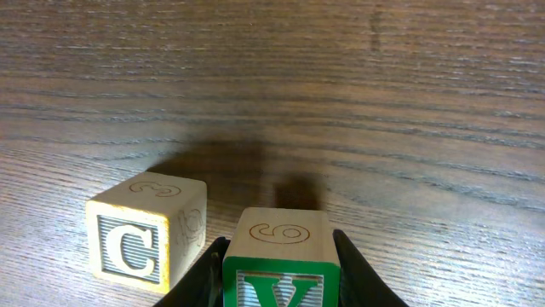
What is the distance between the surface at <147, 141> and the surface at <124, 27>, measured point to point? ~45 mm
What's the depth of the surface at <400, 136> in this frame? ~95 mm
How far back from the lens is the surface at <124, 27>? ~106 mm
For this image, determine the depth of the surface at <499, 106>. ~88 mm
